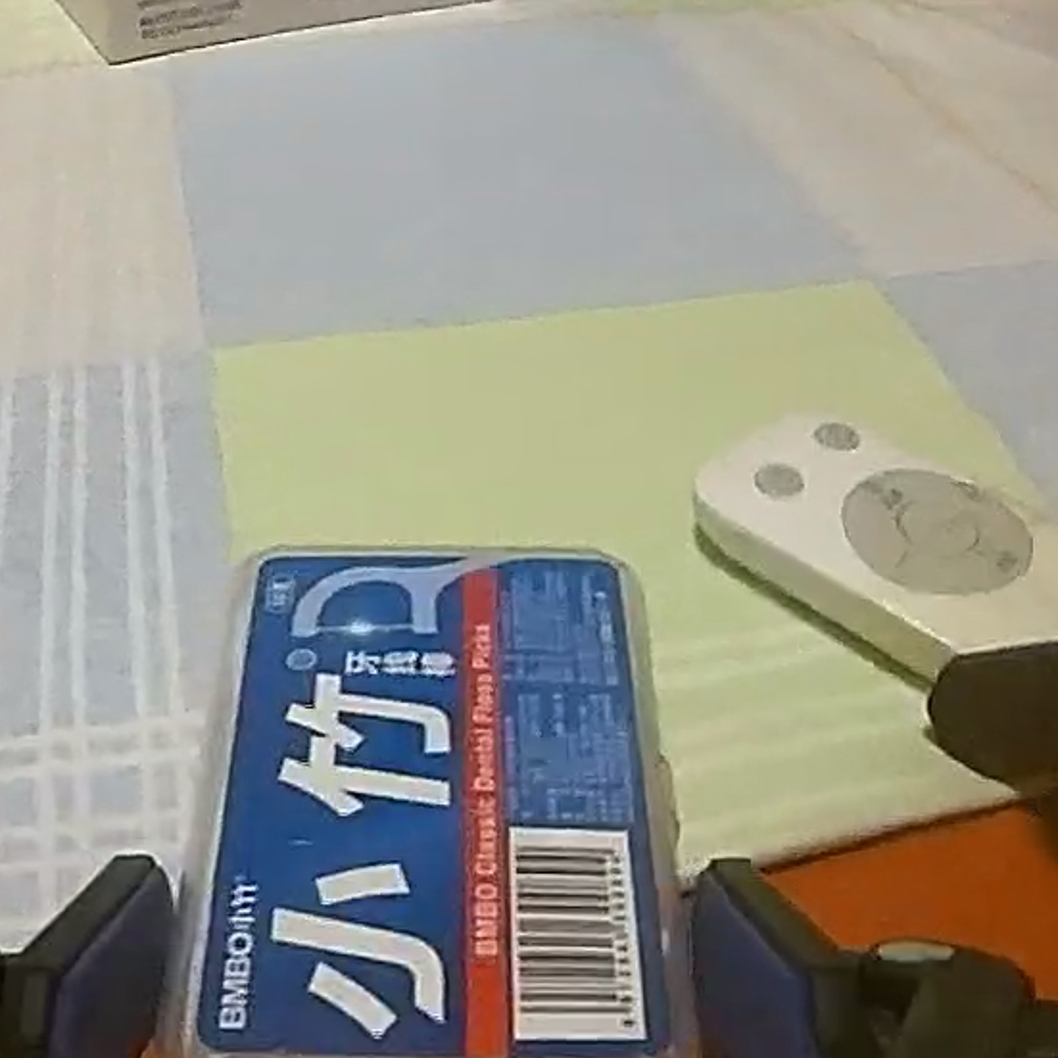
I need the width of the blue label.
0.046m
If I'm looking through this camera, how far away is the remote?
0.211m
